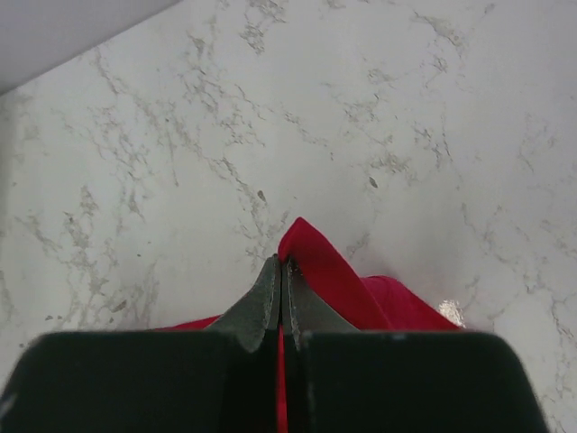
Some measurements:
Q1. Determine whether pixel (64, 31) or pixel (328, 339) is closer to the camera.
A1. pixel (328, 339)

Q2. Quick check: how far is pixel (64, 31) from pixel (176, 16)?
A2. 0.169 metres

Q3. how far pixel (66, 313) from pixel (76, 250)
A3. 0.088 metres

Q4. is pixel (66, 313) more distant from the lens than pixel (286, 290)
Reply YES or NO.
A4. YES

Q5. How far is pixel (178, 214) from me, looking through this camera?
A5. 0.448 metres

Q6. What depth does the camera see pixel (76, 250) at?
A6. 0.494 metres

